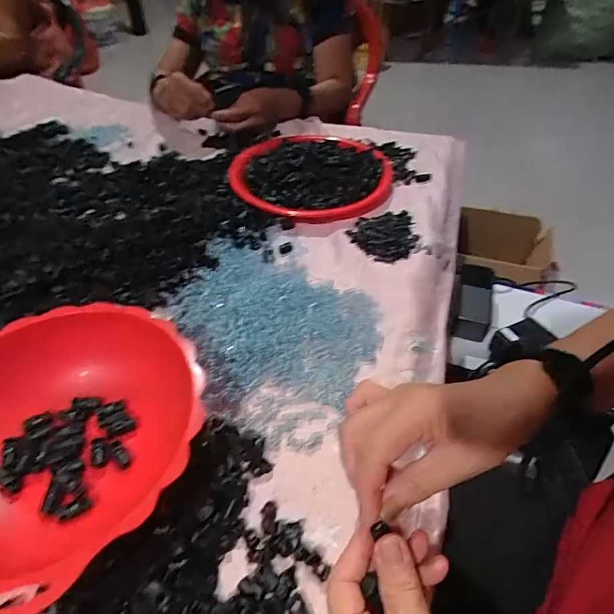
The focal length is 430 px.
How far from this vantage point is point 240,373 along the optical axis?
451 millimetres

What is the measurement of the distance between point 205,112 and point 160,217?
0.34 meters

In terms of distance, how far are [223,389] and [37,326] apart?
18.7 cm

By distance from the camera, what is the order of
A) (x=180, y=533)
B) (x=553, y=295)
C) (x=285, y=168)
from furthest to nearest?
(x=553, y=295)
(x=285, y=168)
(x=180, y=533)

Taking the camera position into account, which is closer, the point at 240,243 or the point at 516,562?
the point at 516,562

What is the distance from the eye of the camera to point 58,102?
3.345 feet

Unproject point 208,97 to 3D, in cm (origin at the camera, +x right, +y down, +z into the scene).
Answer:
(-18.1, -38.3, 79.6)

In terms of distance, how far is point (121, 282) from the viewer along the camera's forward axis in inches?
21.19

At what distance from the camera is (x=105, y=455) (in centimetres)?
39.3

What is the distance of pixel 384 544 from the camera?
0.873ft

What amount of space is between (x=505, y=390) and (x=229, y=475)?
233 millimetres

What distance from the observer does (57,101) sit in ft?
3.35

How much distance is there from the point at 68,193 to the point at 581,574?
80.8cm

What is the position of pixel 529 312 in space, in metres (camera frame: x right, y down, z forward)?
(0.377, 0.010, 0.736)

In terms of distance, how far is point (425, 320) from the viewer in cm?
50.3

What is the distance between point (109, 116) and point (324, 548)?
1.03 meters

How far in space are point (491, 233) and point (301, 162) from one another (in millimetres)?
756

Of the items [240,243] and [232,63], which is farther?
[232,63]

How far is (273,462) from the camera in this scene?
394mm

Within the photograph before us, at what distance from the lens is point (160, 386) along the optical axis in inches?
16.67

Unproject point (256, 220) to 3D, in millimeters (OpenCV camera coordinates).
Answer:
(-74, -127, 640)

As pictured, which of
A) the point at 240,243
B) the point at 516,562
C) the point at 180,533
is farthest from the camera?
the point at 240,243

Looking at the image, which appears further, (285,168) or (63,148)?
(63,148)
